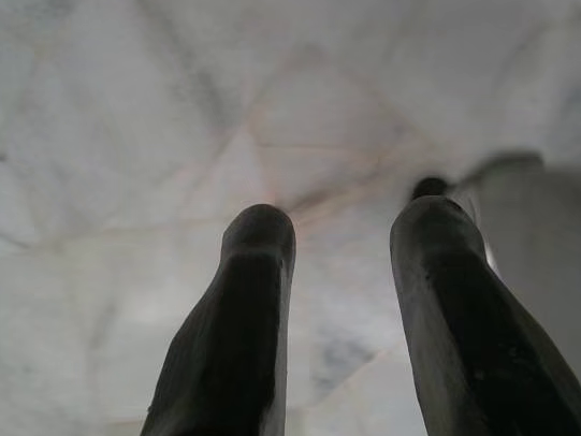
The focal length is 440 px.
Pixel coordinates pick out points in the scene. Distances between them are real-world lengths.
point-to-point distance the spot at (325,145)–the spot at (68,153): 376 millimetres
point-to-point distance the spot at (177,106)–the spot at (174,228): 170 millimetres
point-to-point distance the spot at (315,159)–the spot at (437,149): 162 millimetres
